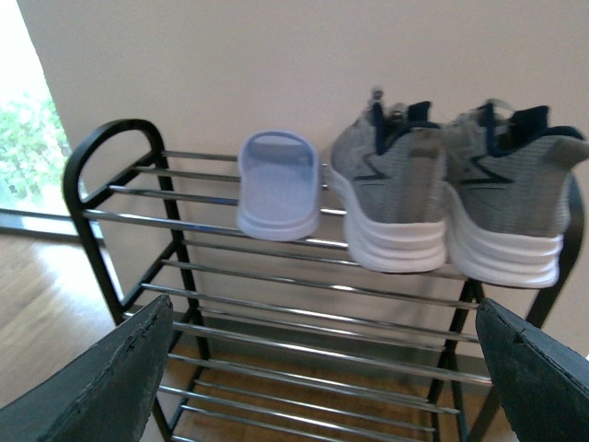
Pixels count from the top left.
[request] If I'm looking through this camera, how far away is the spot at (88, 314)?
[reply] That's 1.006 m.
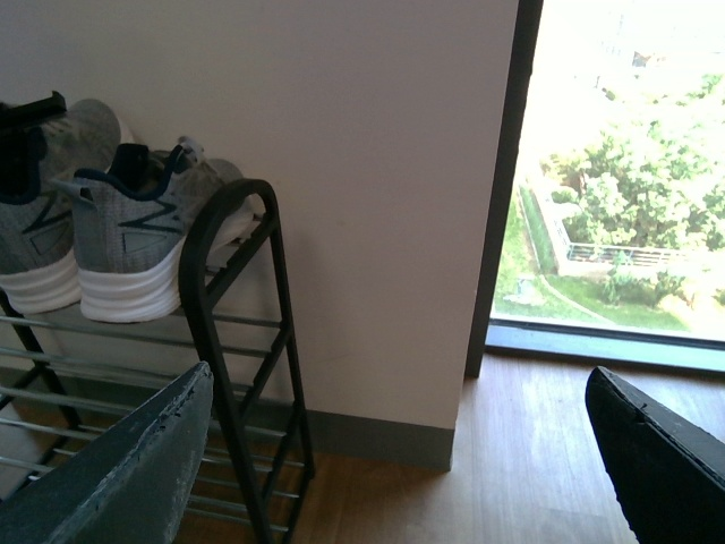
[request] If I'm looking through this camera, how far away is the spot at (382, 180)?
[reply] That's 0.532 m.
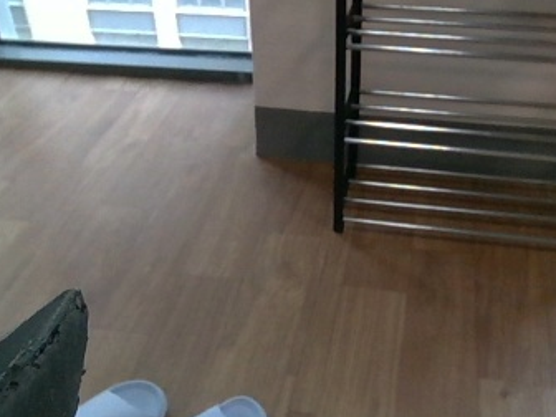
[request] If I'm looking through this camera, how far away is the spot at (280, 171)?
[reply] That's 1.278 m.
